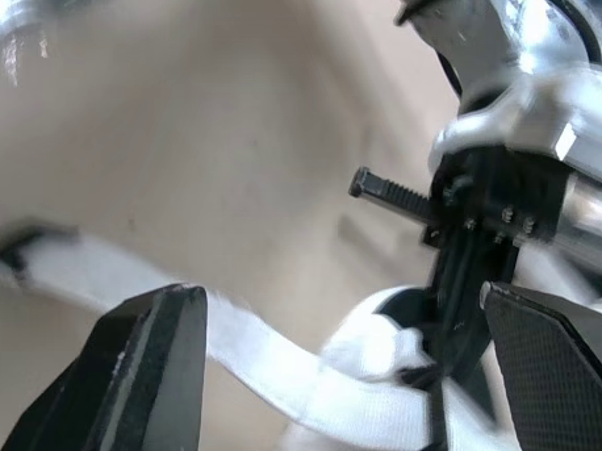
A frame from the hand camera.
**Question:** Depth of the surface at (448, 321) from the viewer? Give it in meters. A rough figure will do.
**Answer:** Roughly 0.21 meters.

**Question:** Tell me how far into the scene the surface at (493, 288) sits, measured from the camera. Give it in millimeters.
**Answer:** Roughly 106 millimeters.

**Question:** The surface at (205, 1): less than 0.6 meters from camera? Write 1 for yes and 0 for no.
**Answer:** 1

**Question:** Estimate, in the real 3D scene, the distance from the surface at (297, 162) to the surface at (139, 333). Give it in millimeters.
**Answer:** Roughly 191 millimeters.

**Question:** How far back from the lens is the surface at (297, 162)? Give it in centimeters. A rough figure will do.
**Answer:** Roughly 25 centimeters.

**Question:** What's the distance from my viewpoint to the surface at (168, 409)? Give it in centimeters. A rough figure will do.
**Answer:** Roughly 7 centimeters.

